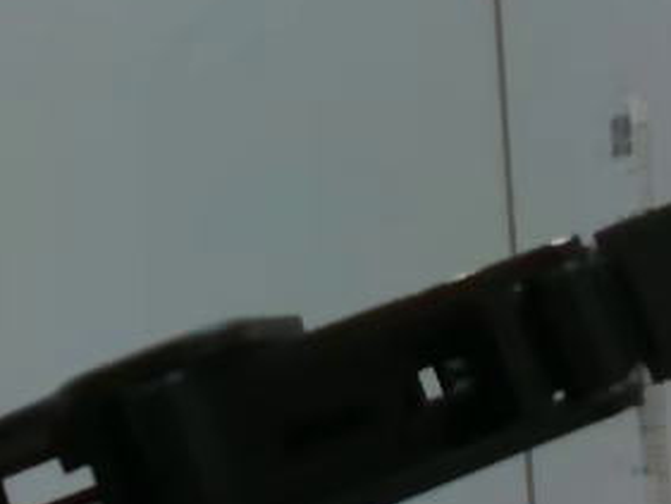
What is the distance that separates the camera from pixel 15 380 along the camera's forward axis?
750mm

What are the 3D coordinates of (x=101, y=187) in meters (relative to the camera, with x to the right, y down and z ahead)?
(-0.117, -0.032, 0.716)

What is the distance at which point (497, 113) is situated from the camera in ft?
1.845

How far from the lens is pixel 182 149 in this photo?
0.678 metres

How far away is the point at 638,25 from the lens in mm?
524

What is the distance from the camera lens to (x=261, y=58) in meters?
0.650

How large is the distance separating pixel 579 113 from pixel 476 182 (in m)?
0.051

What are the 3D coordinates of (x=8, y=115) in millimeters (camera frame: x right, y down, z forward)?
(-176, -73, 771)

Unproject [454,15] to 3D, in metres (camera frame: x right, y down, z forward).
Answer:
(0.048, -0.095, 0.579)

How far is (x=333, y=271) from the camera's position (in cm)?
61.1

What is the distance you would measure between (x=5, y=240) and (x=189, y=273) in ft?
0.474

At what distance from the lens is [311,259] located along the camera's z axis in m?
0.619

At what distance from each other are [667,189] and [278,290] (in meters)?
0.189

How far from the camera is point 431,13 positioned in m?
0.588

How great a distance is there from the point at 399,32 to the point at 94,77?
7.74 inches

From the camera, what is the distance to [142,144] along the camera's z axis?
2.290 feet
